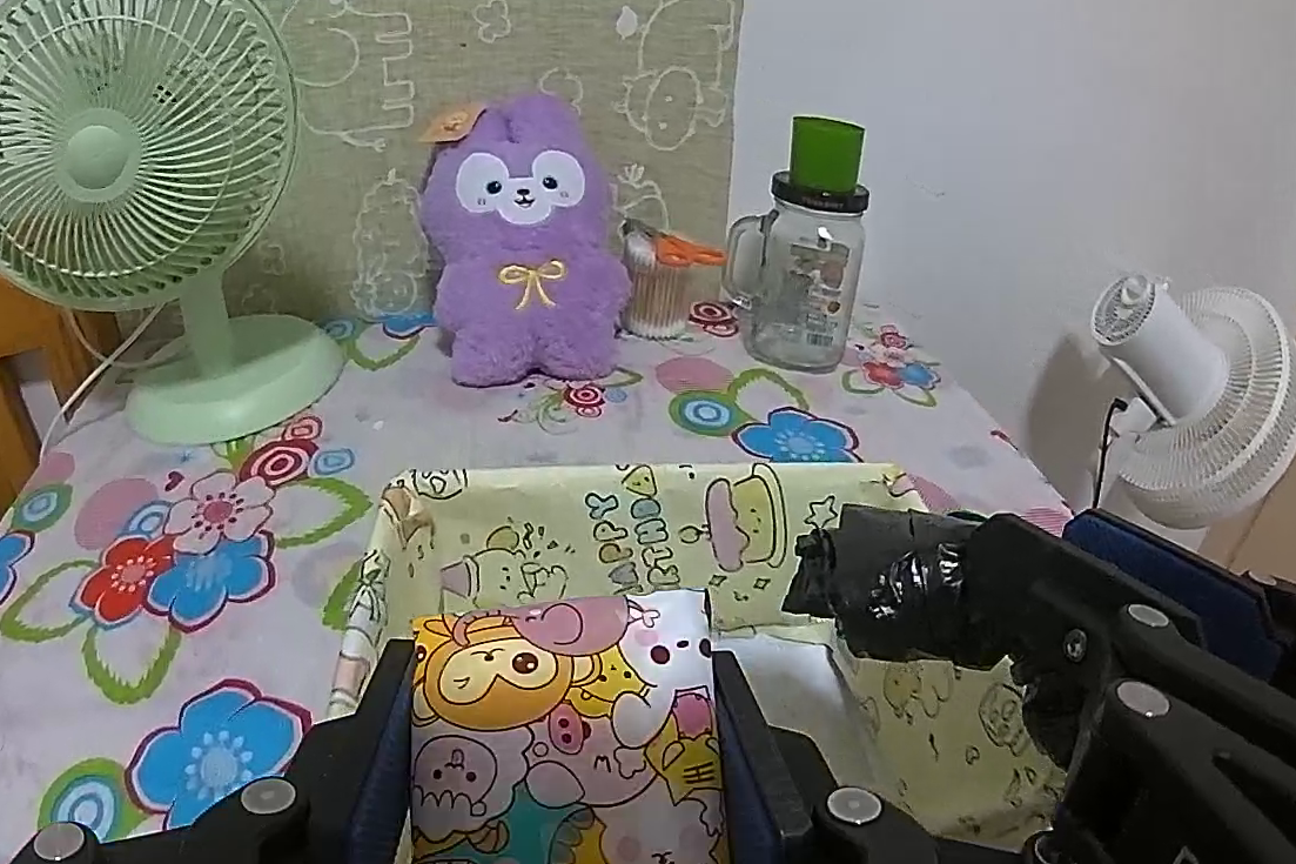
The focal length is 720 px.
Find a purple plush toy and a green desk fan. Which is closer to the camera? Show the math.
Purple plush toy: at (518, 203), depth ≈ 47.3 cm
Green desk fan: at (120, 128), depth ≈ 28.9 cm
Compare the depths: 28.9 < 47.3
Closer: green desk fan
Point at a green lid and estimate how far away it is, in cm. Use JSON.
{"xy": [825, 151], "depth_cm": 43.6}
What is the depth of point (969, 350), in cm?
70.2
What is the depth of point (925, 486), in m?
0.41
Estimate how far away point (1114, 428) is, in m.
0.59
